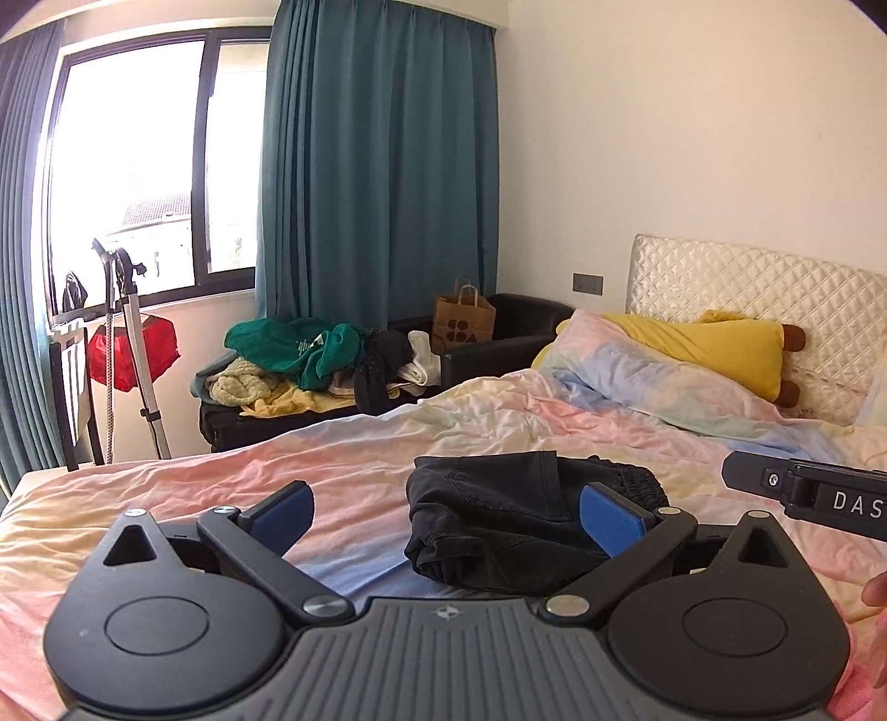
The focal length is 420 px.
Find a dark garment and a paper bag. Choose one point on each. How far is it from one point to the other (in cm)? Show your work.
Dark garment: at (386, 351), depth ≈ 160.8 cm
Paper bag: at (463, 316), depth ≈ 196.9 cm
Gap in the image plane ≈ 36.8 cm
Depth gap = 196.9 - 160.8 = 36.1 cm
Distance = sqrt(gap in the image plane^2 + depth gap^2) = sqrt(36.8^2 + 36.1^2) = 51.6 cm
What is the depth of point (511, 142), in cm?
203.5
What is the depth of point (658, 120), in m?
1.231
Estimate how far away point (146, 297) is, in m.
1.548
